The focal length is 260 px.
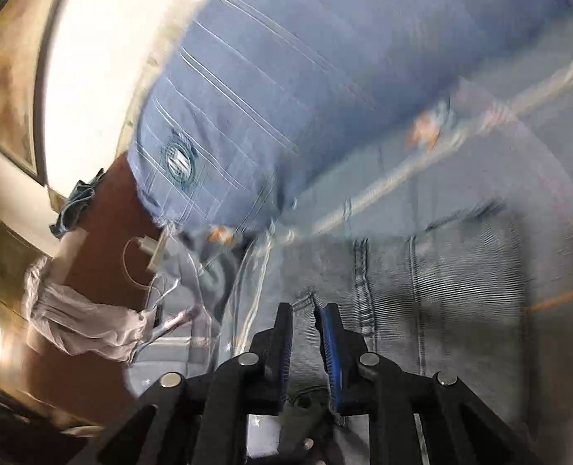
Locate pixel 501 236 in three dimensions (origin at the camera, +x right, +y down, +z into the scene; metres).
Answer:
(0.146, 0.002, 0.128)

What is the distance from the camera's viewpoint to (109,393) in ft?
1.51

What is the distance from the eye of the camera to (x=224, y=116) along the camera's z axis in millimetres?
385

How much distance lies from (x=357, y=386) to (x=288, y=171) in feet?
1.20

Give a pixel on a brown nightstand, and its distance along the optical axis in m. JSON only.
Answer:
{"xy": [103, 241], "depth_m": 0.594}

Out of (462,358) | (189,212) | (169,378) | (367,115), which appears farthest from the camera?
(189,212)

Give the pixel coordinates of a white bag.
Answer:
[74, 324]

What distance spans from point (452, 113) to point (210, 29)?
1.216 feet

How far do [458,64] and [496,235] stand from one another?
22.5 centimetres

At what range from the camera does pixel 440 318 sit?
0.443 ft

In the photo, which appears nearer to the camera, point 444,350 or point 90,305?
point 444,350

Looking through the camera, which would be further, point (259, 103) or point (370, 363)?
point (259, 103)

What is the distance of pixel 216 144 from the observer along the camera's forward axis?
0.43 metres

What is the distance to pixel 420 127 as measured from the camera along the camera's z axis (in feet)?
0.91

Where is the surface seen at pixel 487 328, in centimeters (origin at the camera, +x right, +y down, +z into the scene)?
(11.4, 5.4, 10.4)

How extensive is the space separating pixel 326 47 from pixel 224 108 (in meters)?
0.19

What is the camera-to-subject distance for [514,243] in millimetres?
116

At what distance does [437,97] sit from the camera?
0.807ft

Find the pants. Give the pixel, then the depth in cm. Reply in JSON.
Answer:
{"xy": [444, 282], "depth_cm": 14.9}

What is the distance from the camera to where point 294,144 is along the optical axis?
366mm
